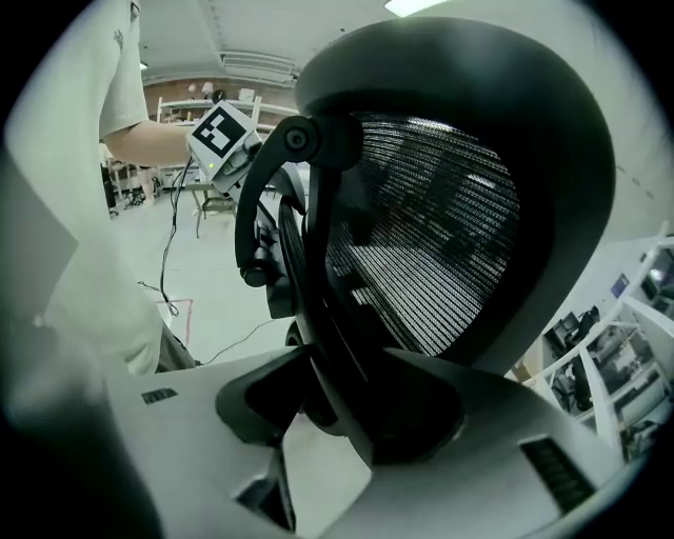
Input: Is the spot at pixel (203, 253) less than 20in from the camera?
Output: Nope
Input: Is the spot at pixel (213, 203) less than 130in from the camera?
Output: Yep
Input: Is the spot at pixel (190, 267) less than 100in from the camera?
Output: Yep
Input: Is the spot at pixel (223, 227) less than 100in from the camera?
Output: Yep
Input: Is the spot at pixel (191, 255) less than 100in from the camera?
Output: Yep
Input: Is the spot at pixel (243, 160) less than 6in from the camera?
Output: Nope
